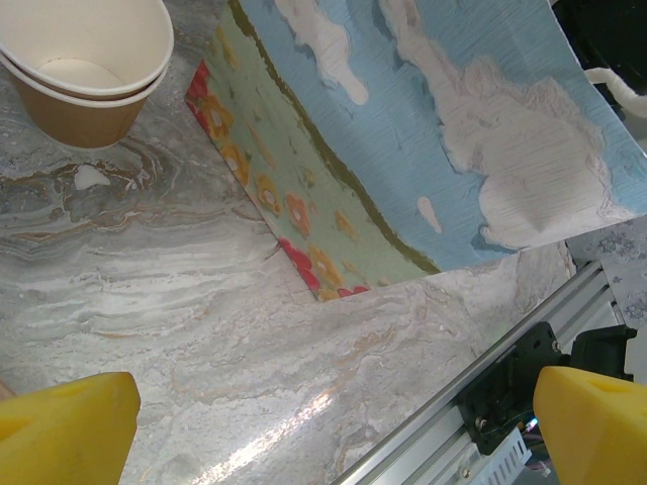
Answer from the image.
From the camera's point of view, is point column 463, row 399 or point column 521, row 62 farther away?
point column 463, row 399

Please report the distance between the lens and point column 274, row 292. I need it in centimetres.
33.6

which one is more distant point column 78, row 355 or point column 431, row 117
point column 78, row 355

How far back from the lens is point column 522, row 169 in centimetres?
15.9

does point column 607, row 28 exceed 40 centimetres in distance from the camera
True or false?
false

